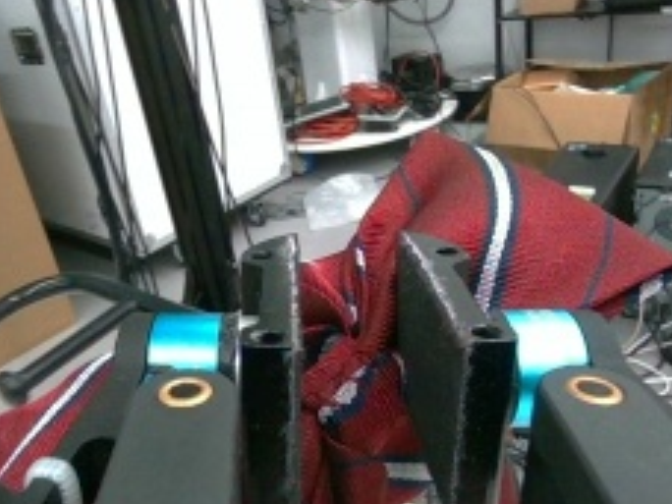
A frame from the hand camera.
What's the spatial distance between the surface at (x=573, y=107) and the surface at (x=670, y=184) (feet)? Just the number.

3.0

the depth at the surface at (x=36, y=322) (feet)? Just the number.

5.9

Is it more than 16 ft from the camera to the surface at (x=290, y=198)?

No

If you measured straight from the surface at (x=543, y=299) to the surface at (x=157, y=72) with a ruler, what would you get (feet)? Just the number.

3.6

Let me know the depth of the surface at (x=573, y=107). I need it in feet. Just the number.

7.5

